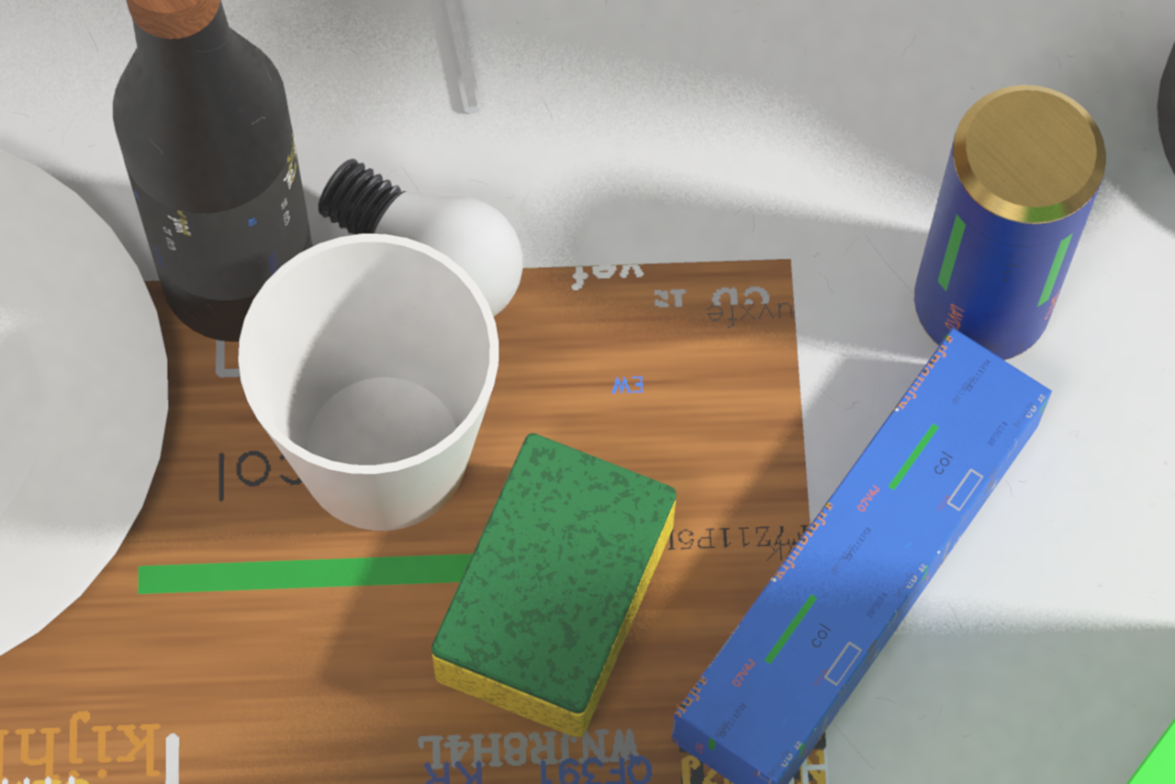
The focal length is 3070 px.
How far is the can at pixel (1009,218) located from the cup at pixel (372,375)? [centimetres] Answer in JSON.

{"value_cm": 25.7}

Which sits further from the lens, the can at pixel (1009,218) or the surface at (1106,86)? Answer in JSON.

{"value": "surface at (1106,86)"}

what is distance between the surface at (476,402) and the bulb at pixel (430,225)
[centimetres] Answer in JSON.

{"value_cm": 10.6}

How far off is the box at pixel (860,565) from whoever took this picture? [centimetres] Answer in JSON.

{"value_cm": 110.3}

